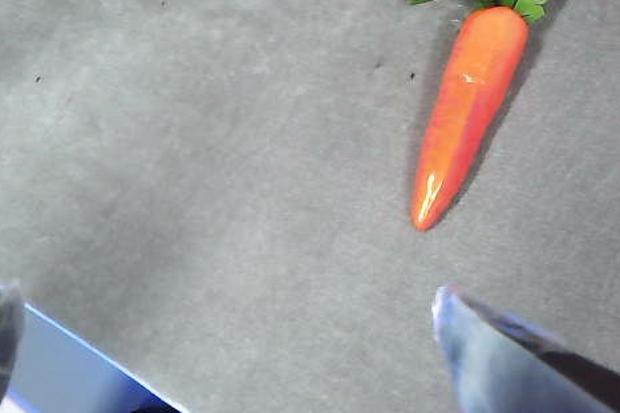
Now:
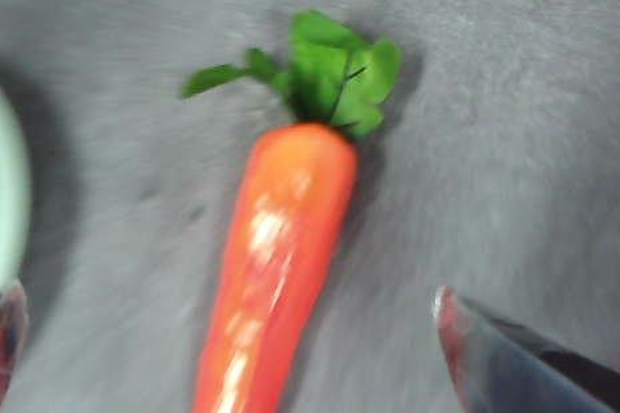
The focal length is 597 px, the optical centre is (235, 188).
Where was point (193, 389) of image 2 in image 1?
[409, 168]
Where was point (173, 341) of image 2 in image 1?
[396, 143]
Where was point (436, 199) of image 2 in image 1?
[574, 66]
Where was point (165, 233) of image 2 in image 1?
[391, 85]
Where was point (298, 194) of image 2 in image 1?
[492, 44]
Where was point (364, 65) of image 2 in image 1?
out of view
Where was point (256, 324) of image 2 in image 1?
[461, 118]
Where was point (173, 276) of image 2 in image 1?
[396, 109]
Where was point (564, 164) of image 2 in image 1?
out of view
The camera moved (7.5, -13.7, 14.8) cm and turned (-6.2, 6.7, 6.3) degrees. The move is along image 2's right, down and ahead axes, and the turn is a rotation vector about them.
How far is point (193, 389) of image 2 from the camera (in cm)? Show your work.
In image 1: (409, 168)
Lens distortion: small
With the camera's turn undone = (409, 168) rotated by (6.2, -6.7, -6.3) degrees = (330, 89)
Shift in y = 89 - 389 = -300 px
Pixels from centre = 89 - 188 = -99 px
Depth = (focal length × move down - pixels from centre × move ahead) / shift = (597 × (-13.7) - (-99) × 14.8) / (-300) = (-8178.9 - (-1465.2)) / (-300) = -6713.7 / (-300) = 22.4 cm
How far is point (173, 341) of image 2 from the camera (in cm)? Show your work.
In image 1: (396, 143)
Lens distortion: small
With the camera's turn undone = (396, 143) rotated by (6.2, -6.7, -6.3) degrees = (316, 66)
Shift in y = 66 - 341 = -275 px
Pixels from centre = 66 - 188 = -122 px
Depth = (focal length × move down - pixels from centre × move ahead) / shift = (597 × (-13.7) - (-122) × 14.8) / (-275) = (-8178.9 - (-1805.6)) / (-275) = -6373.3 / (-275) = 23.2 cm
